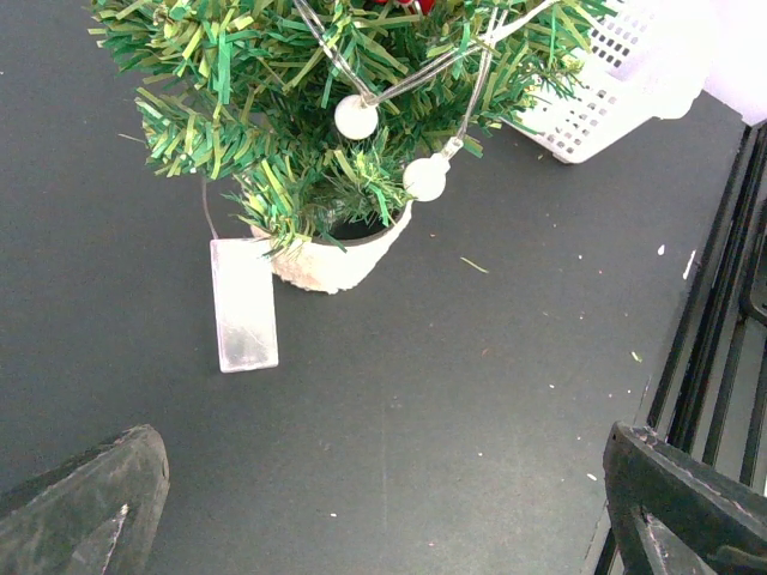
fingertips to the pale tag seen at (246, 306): 20.3 cm
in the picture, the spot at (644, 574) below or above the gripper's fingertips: below
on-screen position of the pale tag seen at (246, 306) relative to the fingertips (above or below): above
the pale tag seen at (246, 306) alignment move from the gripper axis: 8.5 cm to the left; 5.7 cm down
